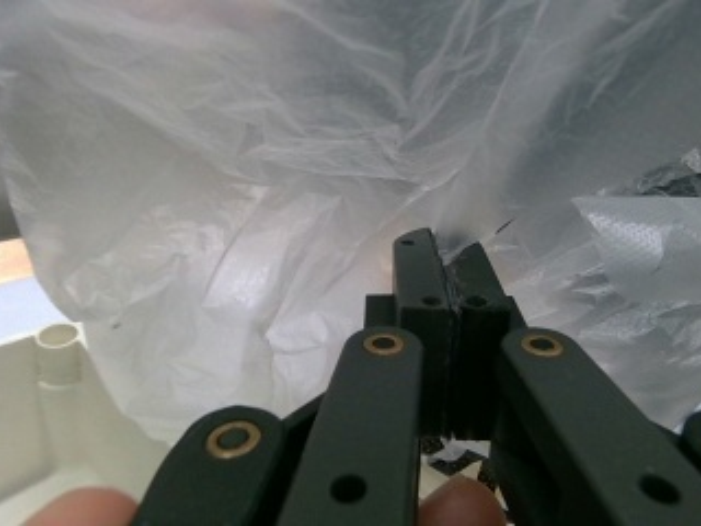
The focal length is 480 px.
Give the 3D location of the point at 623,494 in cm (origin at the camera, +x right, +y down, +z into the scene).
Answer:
(2.8, 2.3, 4.6)

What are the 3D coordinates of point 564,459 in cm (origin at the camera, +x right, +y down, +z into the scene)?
(2.5, 2.3, 5.4)

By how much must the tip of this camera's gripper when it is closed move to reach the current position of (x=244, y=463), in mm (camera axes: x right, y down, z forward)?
(-30, 21, -55)

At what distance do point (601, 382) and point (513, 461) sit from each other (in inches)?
0.85

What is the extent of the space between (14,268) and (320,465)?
1.533 feet

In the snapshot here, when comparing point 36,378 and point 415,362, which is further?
point 36,378

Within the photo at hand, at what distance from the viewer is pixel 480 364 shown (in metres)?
0.085

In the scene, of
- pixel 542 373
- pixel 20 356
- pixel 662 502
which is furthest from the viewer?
pixel 20 356

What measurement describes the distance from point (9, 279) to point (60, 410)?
0.734ft

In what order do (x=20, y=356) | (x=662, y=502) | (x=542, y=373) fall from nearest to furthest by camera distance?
(x=662, y=502)
(x=542, y=373)
(x=20, y=356)

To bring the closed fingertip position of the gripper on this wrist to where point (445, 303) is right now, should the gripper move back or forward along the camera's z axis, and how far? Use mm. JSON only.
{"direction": "back", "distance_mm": 27}

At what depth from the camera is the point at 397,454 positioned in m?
0.052

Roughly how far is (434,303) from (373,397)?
29mm

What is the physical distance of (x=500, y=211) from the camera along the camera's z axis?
0.112 meters

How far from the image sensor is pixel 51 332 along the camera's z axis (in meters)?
0.235

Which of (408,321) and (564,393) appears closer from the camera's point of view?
(564,393)

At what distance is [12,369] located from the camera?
22.8cm

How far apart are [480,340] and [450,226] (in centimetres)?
4.4

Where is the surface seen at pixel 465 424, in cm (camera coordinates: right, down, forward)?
(2.2, 3.1, 8.9)

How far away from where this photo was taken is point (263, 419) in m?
0.062

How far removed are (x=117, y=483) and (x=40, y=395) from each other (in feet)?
0.186

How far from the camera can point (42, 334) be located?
0.762 ft

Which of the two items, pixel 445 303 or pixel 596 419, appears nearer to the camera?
pixel 596 419

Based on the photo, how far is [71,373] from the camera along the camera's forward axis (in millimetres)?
236

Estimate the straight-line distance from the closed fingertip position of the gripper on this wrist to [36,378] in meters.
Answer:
0.217

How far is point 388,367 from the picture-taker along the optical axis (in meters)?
0.068
